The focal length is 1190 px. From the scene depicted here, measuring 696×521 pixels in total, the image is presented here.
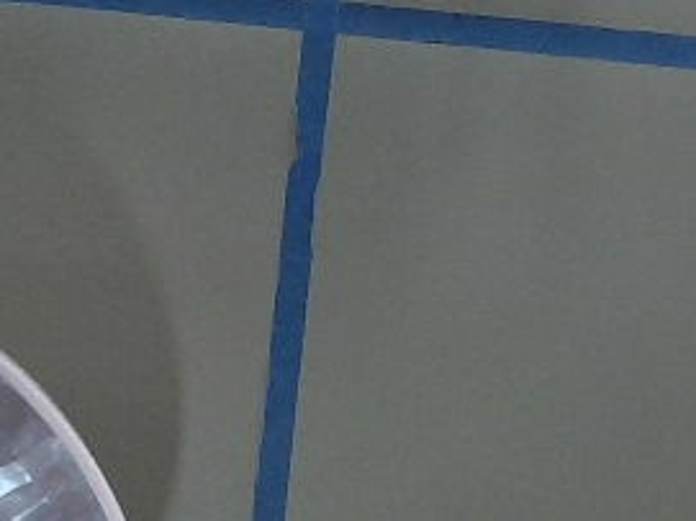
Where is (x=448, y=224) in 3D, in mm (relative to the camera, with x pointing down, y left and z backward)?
(-11, -30, -370)

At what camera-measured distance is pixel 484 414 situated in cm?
37.5

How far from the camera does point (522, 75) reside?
369mm

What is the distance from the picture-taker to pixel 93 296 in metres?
0.358

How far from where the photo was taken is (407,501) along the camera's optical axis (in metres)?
0.375

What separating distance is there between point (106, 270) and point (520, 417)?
13.5cm

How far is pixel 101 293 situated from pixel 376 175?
0.092 meters

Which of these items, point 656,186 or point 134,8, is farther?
point 656,186

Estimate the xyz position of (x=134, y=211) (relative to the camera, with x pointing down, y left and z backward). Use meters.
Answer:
(-0.015, 0.065, -0.358)

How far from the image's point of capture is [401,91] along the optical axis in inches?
14.36

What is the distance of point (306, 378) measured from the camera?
368 millimetres

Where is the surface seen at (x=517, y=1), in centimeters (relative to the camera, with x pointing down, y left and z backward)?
(-8.0, -5.2, -36.7)

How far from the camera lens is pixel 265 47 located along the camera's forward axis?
0.359 m

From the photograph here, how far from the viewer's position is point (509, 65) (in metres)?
0.368

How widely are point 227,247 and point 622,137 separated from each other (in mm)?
126

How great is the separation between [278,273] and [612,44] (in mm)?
124

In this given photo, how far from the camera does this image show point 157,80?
356 mm

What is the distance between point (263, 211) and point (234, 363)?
4.7 centimetres

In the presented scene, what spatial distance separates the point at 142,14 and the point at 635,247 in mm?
168
